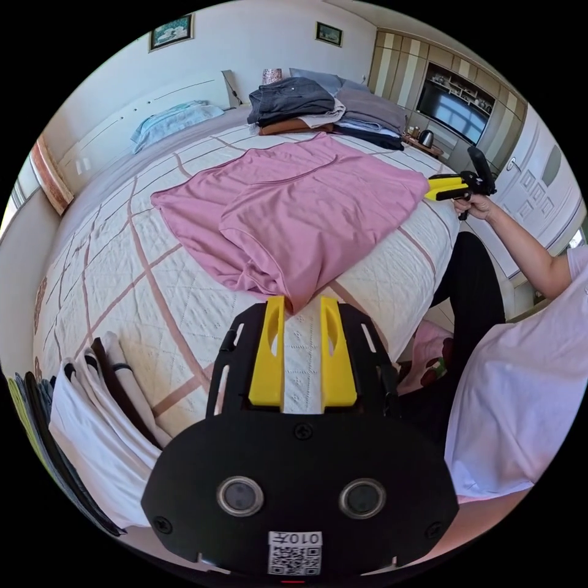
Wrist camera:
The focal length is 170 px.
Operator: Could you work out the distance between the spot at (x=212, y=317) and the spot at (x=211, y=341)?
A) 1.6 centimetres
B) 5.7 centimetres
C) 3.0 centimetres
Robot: C)
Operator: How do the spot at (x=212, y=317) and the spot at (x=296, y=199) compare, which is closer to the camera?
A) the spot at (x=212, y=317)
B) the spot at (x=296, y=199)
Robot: A)
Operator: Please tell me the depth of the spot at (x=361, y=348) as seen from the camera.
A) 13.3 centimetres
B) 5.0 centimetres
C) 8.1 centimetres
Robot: C)
